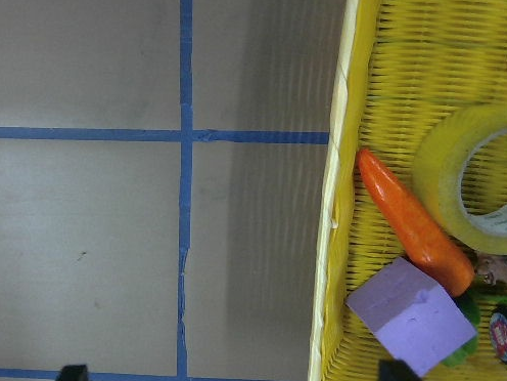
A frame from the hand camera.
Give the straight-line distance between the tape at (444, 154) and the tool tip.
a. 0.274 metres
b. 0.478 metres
a.
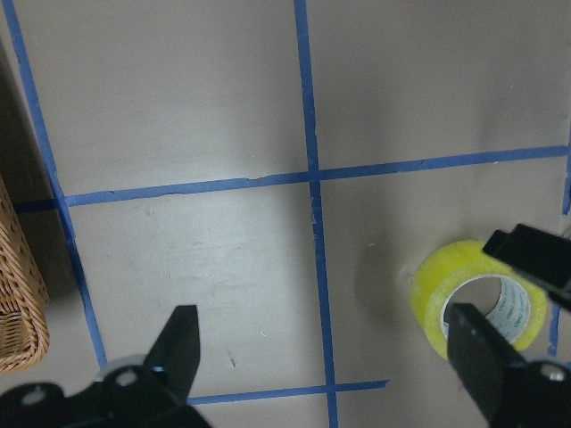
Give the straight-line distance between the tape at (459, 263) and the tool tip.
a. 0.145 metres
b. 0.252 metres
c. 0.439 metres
b.
